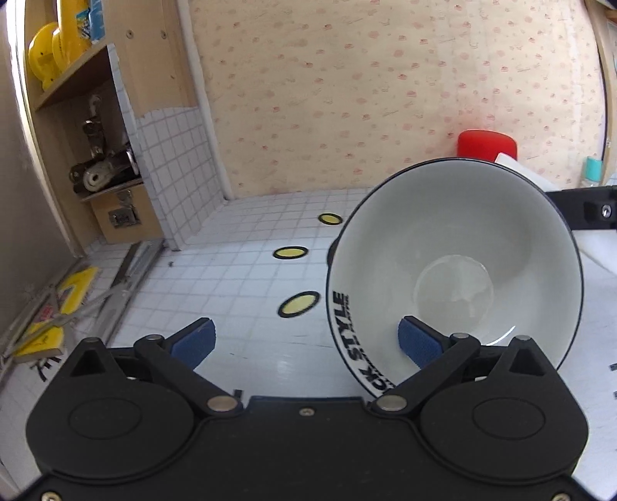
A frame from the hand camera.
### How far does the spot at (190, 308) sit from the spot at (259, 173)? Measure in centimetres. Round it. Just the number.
23

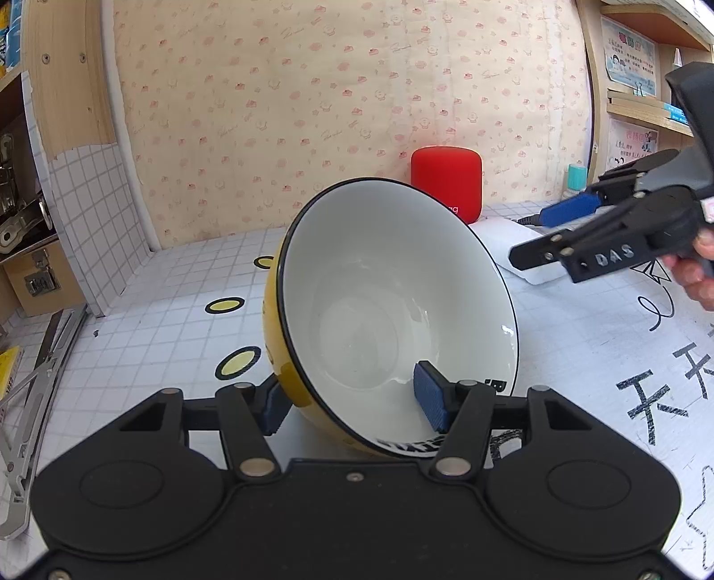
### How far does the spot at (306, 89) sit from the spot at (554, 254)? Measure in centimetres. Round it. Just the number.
28

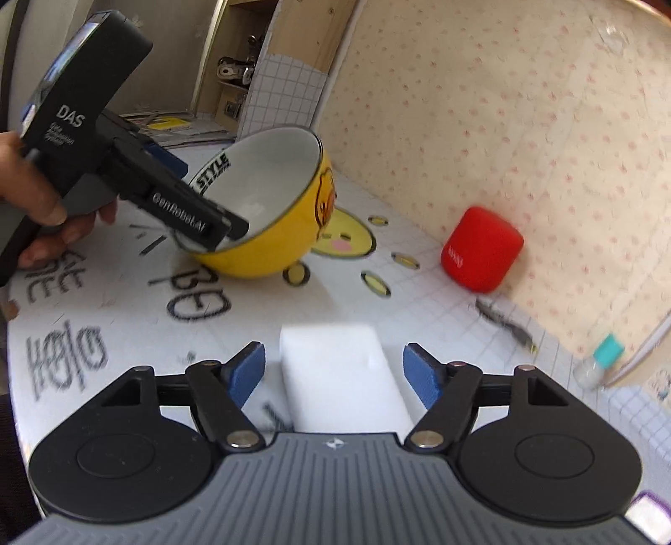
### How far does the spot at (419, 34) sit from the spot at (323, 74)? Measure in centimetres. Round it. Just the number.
18

